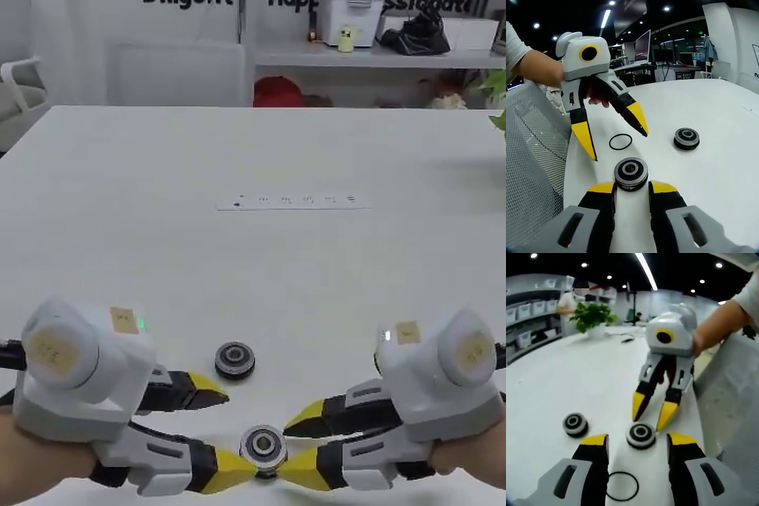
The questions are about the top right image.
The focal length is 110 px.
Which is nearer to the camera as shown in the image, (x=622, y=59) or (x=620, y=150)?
(x=620, y=150)

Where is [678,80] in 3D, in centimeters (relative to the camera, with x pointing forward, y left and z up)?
(61.4, -28.5, 28.8)

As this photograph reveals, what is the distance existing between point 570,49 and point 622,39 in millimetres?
5438

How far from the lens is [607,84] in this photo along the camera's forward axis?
162mm

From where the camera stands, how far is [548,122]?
0.22 meters

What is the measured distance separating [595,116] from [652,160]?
0.22 meters

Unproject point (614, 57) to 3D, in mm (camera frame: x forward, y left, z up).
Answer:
(3486, 641, 2516)

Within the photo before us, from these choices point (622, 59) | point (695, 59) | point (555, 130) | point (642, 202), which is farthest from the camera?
point (622, 59)

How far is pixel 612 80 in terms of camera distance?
0.554 feet

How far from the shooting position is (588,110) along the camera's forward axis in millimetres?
371

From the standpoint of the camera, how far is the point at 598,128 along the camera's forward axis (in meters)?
0.25

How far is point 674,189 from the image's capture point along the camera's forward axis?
0.08 m

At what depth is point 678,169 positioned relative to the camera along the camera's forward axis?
0.441ft

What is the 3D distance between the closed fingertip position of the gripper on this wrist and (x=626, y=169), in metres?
0.01

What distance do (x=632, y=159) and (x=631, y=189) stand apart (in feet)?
0.13

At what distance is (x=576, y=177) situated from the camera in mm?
143

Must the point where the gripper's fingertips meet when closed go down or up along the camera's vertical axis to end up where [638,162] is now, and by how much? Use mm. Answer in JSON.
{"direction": "up", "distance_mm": 21}

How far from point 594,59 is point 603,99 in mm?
78

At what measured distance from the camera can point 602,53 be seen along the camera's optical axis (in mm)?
136

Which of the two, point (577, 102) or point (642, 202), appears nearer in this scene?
point (642, 202)

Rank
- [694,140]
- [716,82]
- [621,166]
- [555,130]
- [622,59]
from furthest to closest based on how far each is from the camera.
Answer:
[622,59] → [716,82] → [555,130] → [694,140] → [621,166]

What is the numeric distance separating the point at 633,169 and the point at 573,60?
0.542ft

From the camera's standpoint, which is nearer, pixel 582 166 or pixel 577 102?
pixel 577 102

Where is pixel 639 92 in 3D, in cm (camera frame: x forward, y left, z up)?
(45.5, -3.0, 14.1)

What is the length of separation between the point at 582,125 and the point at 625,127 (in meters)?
0.13

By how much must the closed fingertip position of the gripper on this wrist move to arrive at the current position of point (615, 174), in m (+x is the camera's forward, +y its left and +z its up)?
(0.002, 0.020, 0.007)

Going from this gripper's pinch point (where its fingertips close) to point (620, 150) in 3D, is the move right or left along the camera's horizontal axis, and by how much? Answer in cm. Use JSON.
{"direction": "left", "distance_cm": 2.1}
